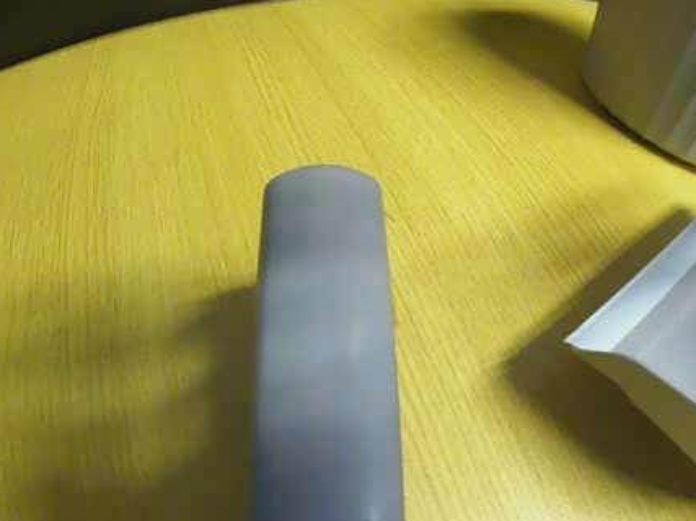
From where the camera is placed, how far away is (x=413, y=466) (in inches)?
7.38

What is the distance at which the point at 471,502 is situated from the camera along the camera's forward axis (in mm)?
178

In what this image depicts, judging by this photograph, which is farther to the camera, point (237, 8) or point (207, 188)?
point (237, 8)

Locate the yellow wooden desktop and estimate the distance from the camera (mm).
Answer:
[25, 383], 205 mm

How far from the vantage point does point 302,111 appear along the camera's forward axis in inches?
12.55

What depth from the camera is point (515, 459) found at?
0.190 meters

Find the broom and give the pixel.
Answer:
(325, 415)

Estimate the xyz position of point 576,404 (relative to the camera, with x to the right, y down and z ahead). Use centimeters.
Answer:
(10.2, 6.8, 20.7)

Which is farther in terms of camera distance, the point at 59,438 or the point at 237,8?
the point at 237,8

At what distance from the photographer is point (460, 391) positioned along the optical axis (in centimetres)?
20.9

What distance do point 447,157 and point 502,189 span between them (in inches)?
1.53

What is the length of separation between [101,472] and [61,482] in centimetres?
2.1

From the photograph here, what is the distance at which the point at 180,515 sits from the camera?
0.171 meters

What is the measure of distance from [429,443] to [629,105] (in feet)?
1.034

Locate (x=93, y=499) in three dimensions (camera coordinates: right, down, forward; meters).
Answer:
(-0.105, 0.106, 0.173)

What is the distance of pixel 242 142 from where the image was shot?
30.2 cm

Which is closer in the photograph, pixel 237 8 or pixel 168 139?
pixel 168 139

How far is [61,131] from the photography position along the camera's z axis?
31.9 centimetres

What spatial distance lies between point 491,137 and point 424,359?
0.180 meters
